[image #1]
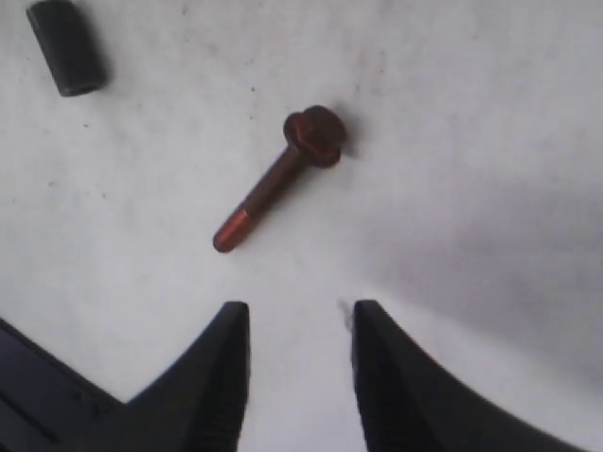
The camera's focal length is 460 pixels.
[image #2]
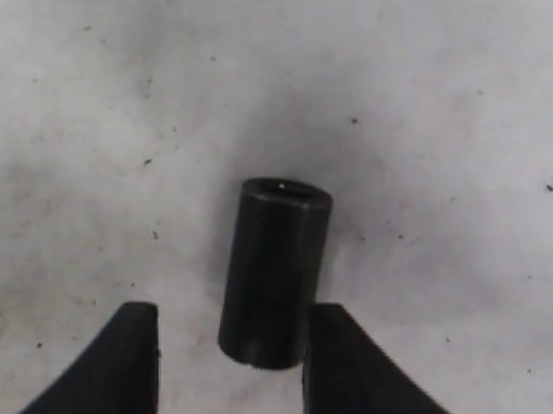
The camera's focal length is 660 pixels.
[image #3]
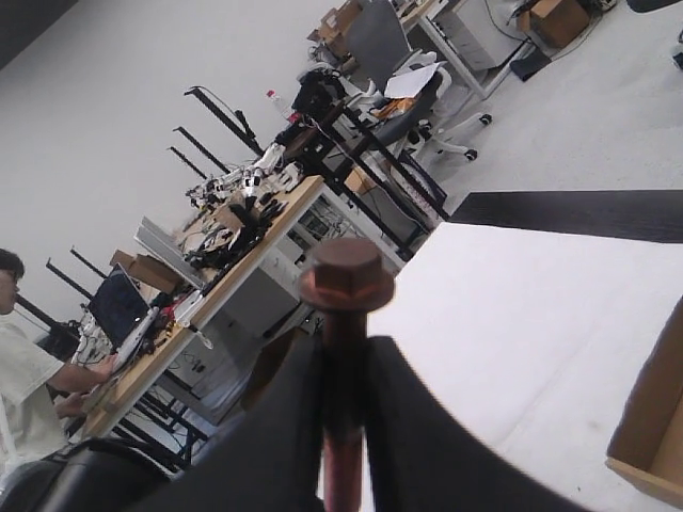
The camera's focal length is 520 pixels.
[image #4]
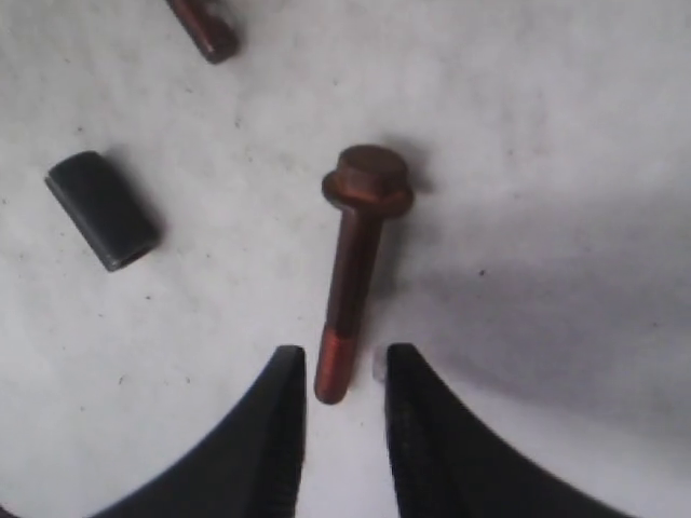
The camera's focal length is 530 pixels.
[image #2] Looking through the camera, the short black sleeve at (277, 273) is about 124 millimetres away.
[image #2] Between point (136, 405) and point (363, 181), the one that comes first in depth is point (136, 405).
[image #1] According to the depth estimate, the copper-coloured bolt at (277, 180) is 155 millimetres from the camera.
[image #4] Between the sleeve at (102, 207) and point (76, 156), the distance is 17 millimetres.
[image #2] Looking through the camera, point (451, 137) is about 126 millimetres away.
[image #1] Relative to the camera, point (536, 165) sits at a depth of 122 millimetres.
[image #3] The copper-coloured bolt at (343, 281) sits 97 millimetres from the camera.
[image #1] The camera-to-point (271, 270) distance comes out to 182 millimetres.
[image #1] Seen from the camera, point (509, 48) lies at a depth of 115 millimetres.
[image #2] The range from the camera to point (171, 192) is 140 millimetres.
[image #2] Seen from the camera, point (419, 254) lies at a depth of 132 millimetres.
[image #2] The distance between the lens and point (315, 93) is 129 millimetres.
